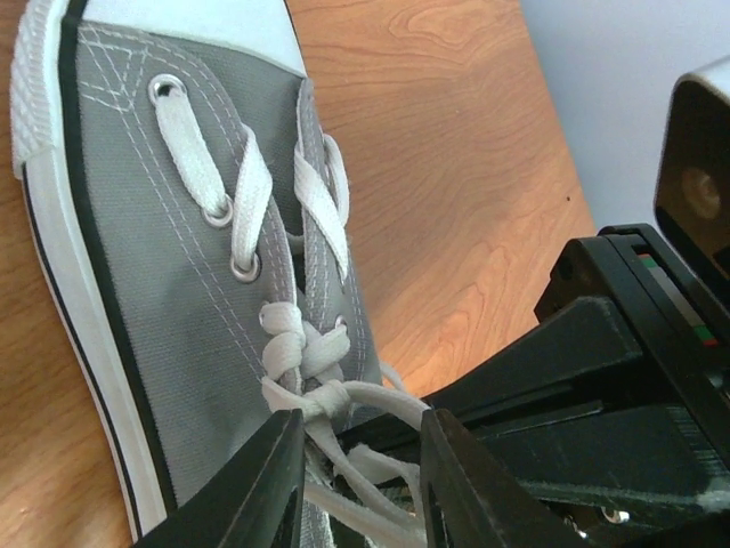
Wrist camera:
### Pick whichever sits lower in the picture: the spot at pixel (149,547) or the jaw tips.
the spot at pixel (149,547)

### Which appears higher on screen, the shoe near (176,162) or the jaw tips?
the shoe near (176,162)

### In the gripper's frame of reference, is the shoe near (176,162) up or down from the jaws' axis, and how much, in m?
0.050 m up

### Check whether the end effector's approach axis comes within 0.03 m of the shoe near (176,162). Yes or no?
no

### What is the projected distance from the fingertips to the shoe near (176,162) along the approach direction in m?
0.044 m

